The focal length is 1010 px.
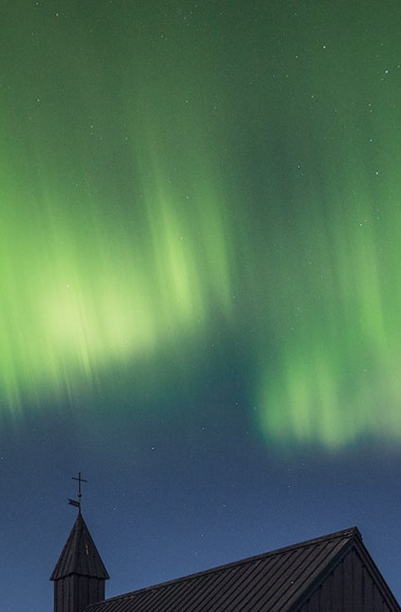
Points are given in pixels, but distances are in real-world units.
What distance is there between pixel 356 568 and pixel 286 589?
239 cm

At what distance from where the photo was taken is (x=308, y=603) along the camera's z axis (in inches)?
1031

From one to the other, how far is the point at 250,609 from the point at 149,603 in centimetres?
746

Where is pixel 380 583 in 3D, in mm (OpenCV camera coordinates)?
(5203, 8054, 28643)

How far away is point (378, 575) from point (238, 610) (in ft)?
14.0

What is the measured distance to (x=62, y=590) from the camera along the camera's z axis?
138 feet

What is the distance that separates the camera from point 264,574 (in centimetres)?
2931

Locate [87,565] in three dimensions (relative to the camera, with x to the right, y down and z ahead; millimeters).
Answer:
(-4878, 11232, 42590)

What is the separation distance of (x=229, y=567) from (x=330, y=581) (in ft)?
17.3

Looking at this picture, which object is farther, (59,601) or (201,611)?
(59,601)

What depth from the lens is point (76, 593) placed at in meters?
41.5

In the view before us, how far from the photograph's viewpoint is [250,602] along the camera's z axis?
27.6 meters

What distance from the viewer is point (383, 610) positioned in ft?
93.2

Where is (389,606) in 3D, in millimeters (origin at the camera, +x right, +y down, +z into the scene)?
(5457, 8722, 28624)

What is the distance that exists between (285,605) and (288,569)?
2.81m

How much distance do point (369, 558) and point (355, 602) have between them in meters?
1.48

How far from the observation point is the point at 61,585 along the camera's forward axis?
42.4 metres

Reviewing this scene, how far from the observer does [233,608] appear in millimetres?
27947

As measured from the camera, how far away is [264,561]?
1194 inches
